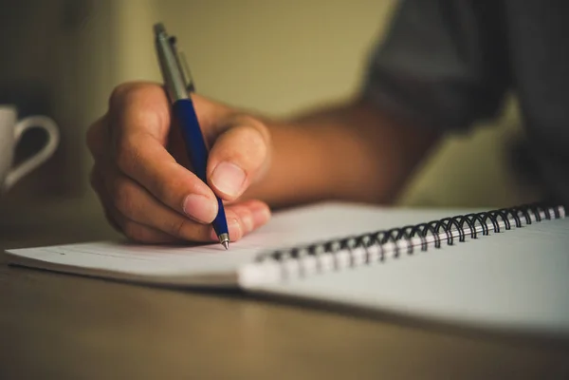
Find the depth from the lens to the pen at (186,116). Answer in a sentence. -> I'd estimate 46.0 cm.
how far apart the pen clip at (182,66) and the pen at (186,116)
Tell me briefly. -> About 4.8 cm apart.
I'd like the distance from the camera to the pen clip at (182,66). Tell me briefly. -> 49.3 cm from the camera.
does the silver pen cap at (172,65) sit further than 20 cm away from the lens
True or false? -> true
